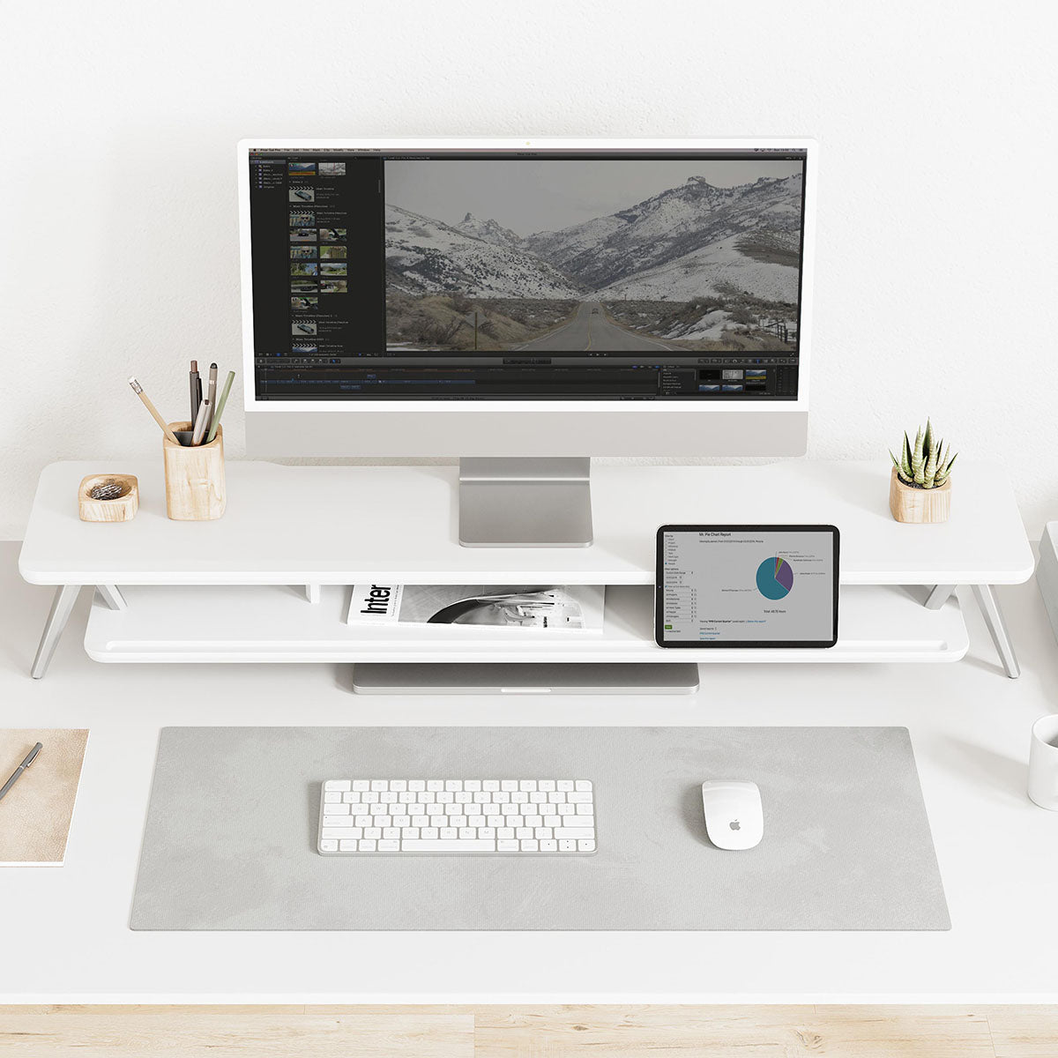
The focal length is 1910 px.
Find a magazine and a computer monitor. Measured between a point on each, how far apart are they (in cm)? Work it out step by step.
Magazine: pixel (480, 605), depth ≈ 203.0 cm
Computer monitor: pixel (525, 309), depth ≈ 197.4 cm
Offset across the image ≈ 31.2 cm
Depth offset = 203.0 - 197.4 = 5.6 cm
Total distance = √(offset across the image² + depth offset²) = √(31.2² + 5.6²) = 31.7 cm
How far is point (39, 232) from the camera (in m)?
2.111
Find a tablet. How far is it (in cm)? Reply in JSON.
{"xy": [747, 585], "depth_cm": 196.7}
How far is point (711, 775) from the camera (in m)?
1.921
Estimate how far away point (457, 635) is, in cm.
199.9
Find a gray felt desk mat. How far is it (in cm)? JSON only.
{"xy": [620, 885], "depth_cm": 180.4}
